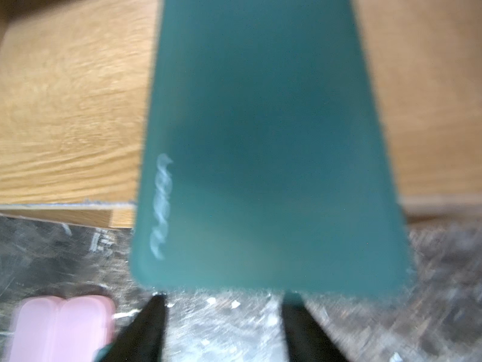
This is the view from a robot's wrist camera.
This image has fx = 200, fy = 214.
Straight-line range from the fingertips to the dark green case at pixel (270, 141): 7 cm.
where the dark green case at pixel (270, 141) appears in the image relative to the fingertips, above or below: Above.
